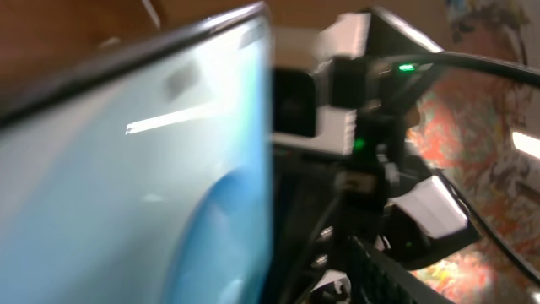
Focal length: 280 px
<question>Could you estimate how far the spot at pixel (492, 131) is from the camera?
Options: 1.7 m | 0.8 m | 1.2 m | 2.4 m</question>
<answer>2.4 m</answer>
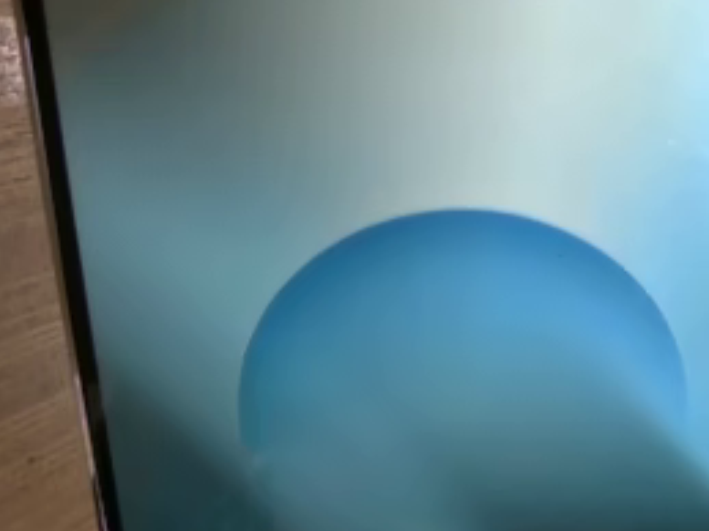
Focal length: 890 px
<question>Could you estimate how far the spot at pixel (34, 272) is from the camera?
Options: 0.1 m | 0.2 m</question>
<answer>0.2 m</answer>
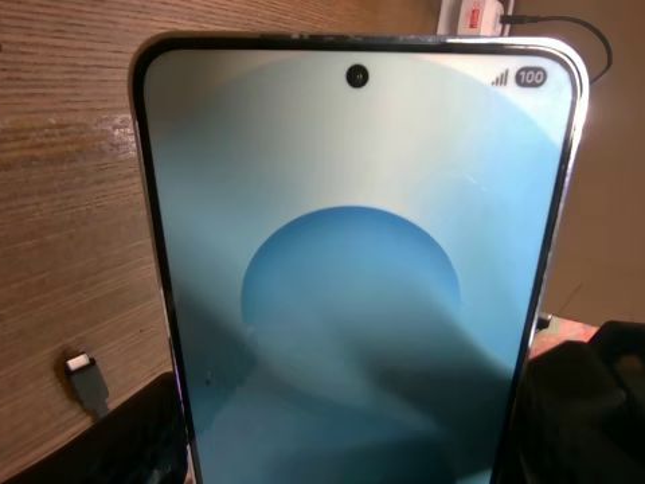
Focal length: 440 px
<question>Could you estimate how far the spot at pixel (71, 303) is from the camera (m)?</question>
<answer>0.2 m.</answer>
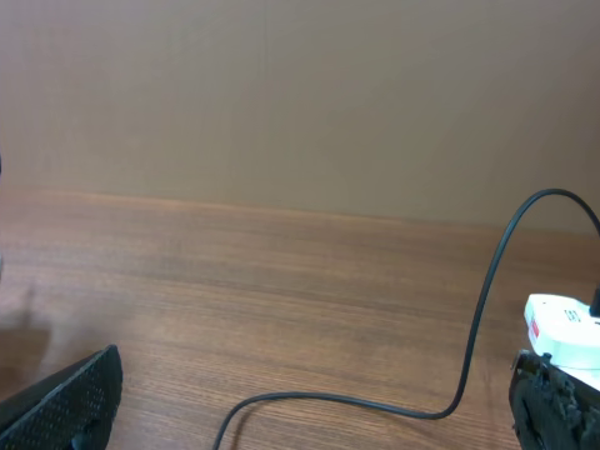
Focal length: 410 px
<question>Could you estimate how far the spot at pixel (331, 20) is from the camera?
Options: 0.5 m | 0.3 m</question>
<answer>0.5 m</answer>
